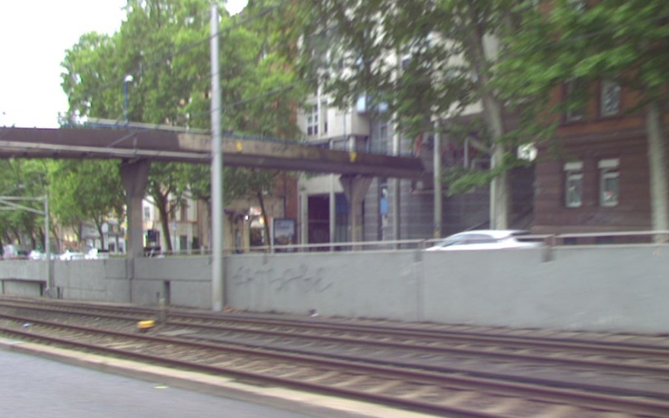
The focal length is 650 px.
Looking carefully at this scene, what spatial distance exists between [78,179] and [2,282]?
561 inches

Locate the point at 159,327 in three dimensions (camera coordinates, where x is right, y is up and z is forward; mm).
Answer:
(-4773, -3189, 17939)

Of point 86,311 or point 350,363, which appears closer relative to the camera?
point 350,363

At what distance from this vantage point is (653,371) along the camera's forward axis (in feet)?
26.5

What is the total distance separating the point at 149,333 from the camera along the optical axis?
684 inches

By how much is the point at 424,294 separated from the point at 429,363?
536cm

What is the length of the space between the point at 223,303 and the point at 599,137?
17.2m

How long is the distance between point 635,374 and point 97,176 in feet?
166

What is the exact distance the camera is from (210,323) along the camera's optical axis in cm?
1891

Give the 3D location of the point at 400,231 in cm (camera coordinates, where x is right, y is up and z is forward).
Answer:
(417, -138, 3997)

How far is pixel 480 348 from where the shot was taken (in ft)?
38.4

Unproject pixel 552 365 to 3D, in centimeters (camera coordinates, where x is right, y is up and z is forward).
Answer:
(317, -220, 908)

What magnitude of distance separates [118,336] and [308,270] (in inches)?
208

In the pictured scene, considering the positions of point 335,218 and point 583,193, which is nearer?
point 583,193

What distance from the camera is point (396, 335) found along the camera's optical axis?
43.8ft

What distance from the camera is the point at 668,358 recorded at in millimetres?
9321

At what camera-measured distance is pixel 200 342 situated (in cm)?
1432

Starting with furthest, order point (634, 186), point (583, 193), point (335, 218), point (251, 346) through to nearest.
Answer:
point (335, 218), point (583, 193), point (634, 186), point (251, 346)

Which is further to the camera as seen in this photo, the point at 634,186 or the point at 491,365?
the point at 634,186

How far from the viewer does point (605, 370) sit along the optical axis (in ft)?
27.9

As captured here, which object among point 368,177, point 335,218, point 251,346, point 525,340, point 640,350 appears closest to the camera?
point 640,350

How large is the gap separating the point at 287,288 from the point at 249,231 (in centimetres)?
3671

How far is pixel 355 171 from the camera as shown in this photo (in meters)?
33.3
